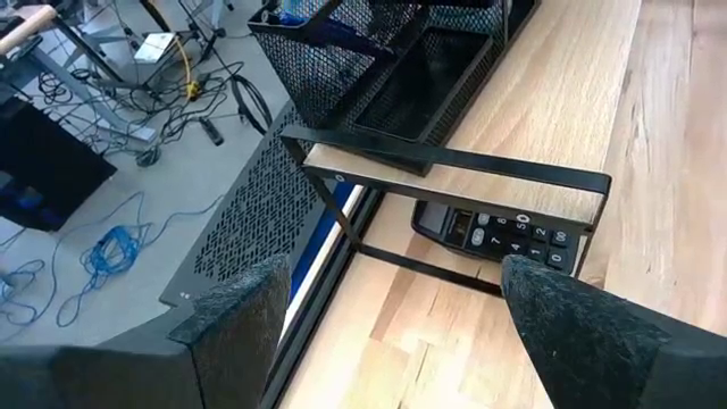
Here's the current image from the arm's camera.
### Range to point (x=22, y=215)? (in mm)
1746 mm or so.

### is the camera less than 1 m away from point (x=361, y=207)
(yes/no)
yes

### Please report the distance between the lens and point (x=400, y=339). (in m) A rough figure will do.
Around 0.33 m.

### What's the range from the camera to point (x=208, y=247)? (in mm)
I'd say 681 mm.

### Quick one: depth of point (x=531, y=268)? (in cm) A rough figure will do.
Maybe 9 cm.

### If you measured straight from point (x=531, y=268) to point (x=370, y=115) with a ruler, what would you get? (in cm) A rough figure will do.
It's about 19 cm.

